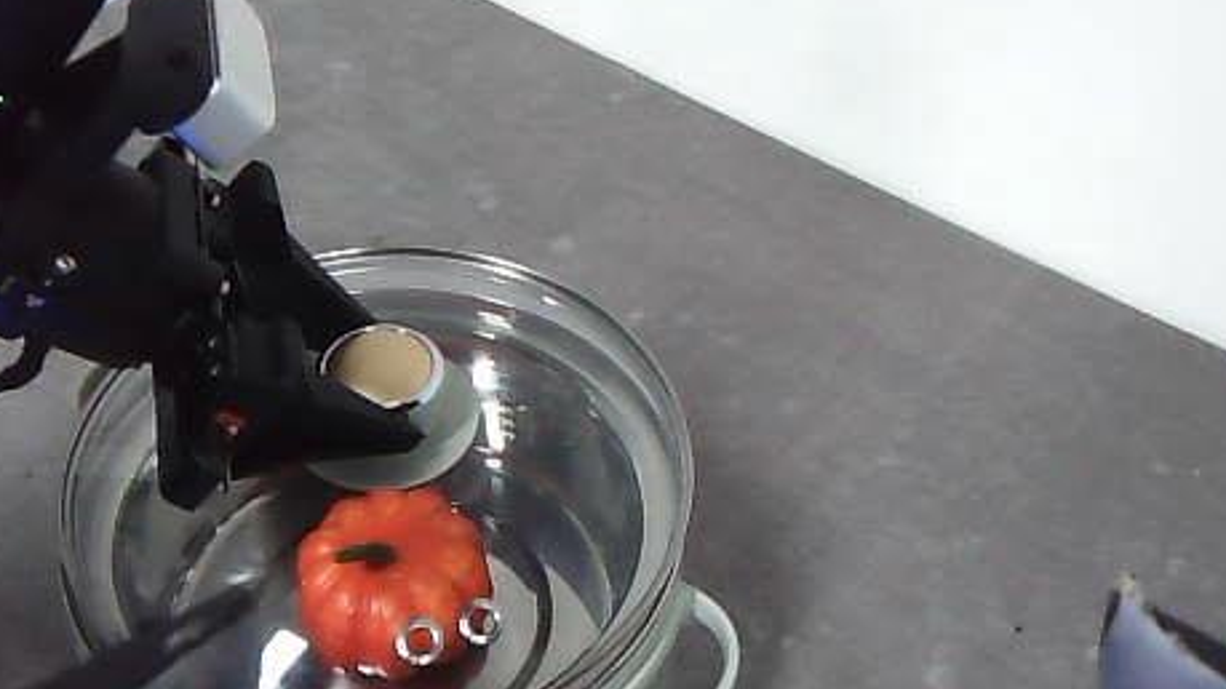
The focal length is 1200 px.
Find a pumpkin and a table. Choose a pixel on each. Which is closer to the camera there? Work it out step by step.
Pumpkin: at (391, 578), depth ~ 48.0 cm
Table: at (933, 556), depth ~ 65.5 cm
Comparison: 48.0 < 65.5
Closer: pumpkin
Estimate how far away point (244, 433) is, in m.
0.427
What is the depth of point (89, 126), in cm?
34.1
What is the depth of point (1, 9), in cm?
31.6
